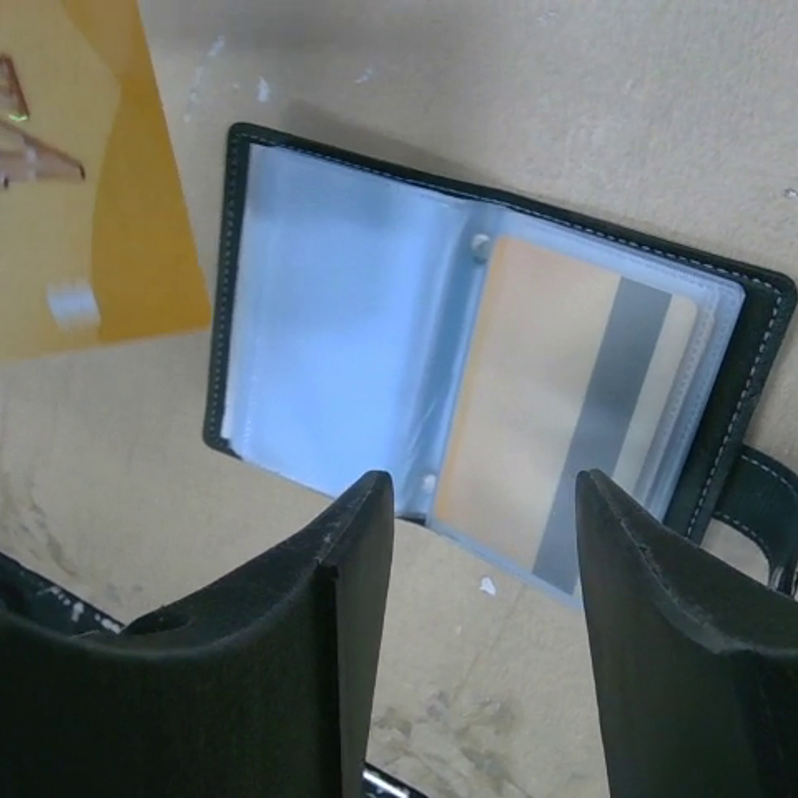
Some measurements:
lateral correction for the gold credit card at (4,87)	8.3 cm to the left.
sensor-to-card holder at (479,344) distance	19.1 cm.
